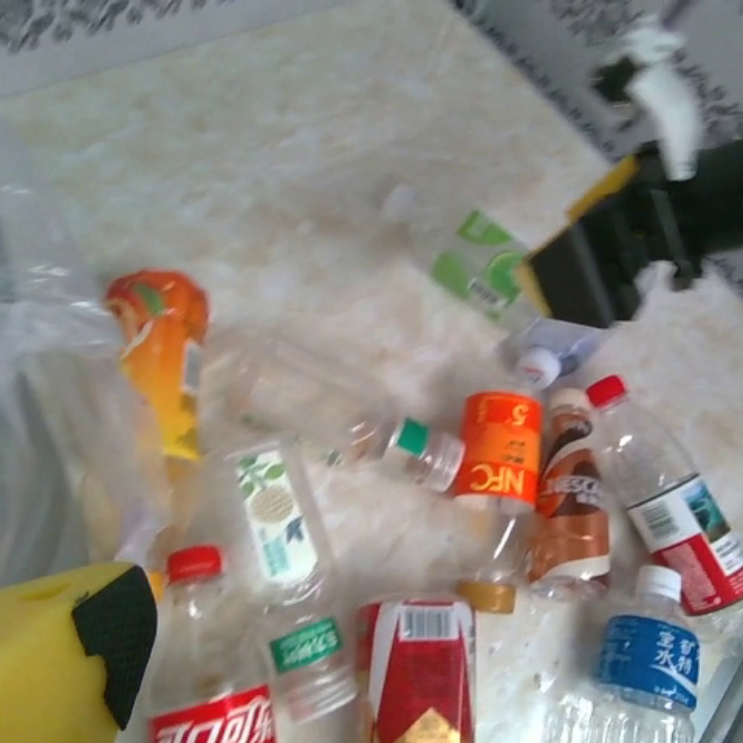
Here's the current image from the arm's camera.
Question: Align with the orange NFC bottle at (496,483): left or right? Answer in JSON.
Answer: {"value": "right"}

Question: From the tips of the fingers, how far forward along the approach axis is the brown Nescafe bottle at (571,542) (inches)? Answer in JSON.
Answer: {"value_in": 10.0}

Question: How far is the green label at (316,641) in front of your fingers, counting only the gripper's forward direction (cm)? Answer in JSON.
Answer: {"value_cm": 17.2}

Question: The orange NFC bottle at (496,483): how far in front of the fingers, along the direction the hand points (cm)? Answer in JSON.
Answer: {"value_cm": 27.0}

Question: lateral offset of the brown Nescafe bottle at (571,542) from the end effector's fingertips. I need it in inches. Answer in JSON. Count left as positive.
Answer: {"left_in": -3.2}

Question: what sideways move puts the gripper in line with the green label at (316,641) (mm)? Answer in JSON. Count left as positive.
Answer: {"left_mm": 77}

